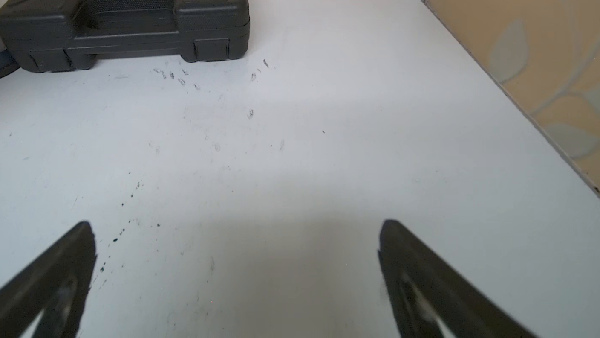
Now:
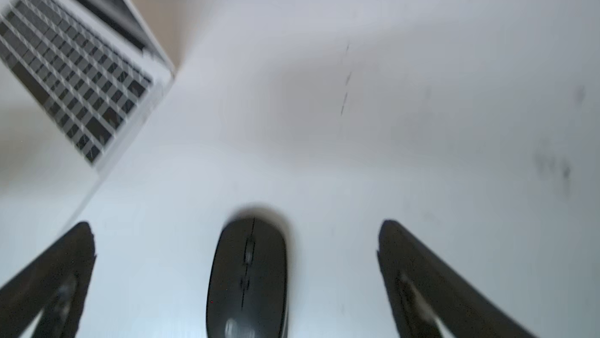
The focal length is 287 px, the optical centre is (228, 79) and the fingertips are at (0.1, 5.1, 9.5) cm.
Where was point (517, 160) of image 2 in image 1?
out of view
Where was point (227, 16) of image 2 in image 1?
[9, 132]
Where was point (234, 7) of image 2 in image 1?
[24, 122]
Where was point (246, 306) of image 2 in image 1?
out of view
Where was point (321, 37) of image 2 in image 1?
[107, 175]
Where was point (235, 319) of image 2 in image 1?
out of view
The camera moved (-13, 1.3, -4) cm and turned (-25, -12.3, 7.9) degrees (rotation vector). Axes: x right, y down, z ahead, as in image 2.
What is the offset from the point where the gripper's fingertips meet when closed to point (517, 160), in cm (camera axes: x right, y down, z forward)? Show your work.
Match in image 1: out of view, so can't triangulate
Estimated depth ≈ 21.0 cm
Right of the camera ≈ 21.3 cm
Down from the camera ≈ 5.6 cm
From the fingertips = (right, down, depth) - fingertips = (21.3, 5.6, 21.0) - (0.1, 5.1, 9.5) = (21.2, 0.5, 11.5) cm
Would the fingertips close on that exact spot? no
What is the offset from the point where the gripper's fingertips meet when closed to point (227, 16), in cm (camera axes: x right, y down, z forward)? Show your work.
Match in image 1: (9, 132)
Lens distortion: small
Corrected for the turn = (9, 132) rotated by (25, 12.3, -7.9) degrees = (94, 28)
Parallax in x = 94 - 227 = -133 px
Pixels from centre = 94 - 228 = -134 px
Depth = (focal length · move right - pixels from centre · move ahead) / parallax = (287 · (-13) - (-134) · (-4)) / (-133) = (-3731 - 536) / (-133) = -4267 / (-133) = 32.1 cm
Right of the camera ≈ -0.1 cm
Down from the camera ≈ -6.5 cm
From the fingertips = (right, down, depth) - fingertips = (-0.1, -6.5, 32.1) - (0.1, 5.1, 9.5) = (-0.2, -11.6, 22.6) cm
Would the fingertips close on that exact spot? no
